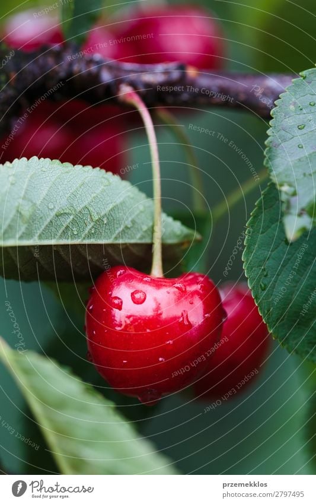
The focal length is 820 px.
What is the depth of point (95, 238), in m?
0.14
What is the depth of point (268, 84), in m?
0.16
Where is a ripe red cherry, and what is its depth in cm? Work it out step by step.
Position in the image: (152, 330)
Edge pixels: (88, 344), (223, 314)
Size in pixels = √((223 − 88)² + (344 − 314)²) = 138 px
Actual size ≈ 2.2 cm
Depth = focal length × actual size ÷ size in pixels = 820 × 2.2 ÷ 138 = 13.1 cm
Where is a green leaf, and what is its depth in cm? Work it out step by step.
Position in the image: (281, 276)
Edge pixels: (262, 193), (302, 356)
Size in pixels = √((302 − 262)² + (356 − 193)²) = 168 px
Actual size ≈ 2.8 cm
Depth = focal length × actual size ÷ size in pixels = 820 × 2.8 ÷ 168 = 13.7 cm
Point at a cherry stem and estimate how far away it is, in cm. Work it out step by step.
Position in the image: (156, 181)
Edge pixels: (131, 87), (162, 276)
Size in pixels = √((162 − 131)² + (276 − 87)²) = 192 px
Actual size ≈ 3.4 cm
Depth = focal length × actual size ÷ size in pixels = 820 × 3.4 ÷ 192 = 14.5 cm
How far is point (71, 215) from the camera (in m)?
0.14
